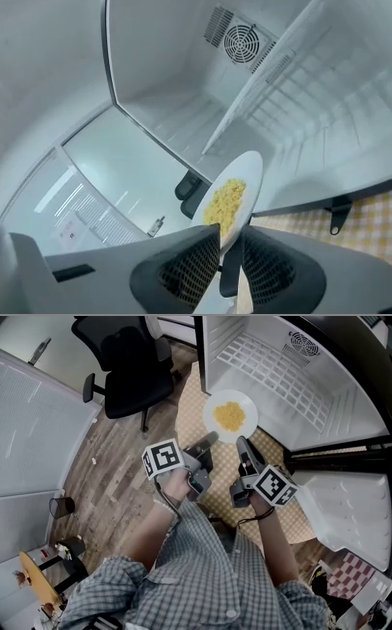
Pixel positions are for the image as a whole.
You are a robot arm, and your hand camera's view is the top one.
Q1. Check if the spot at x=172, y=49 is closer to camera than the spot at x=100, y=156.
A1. Yes.

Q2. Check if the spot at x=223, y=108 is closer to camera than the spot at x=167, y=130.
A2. No.

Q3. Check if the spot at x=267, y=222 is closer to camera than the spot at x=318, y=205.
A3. No.

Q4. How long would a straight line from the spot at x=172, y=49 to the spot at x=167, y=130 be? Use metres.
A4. 0.199 m.

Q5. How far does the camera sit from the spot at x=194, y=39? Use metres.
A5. 0.314 m.

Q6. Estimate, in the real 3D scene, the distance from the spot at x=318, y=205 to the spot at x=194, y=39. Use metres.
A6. 0.444 m.

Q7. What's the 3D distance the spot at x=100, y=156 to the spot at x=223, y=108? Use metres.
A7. 1.501 m.

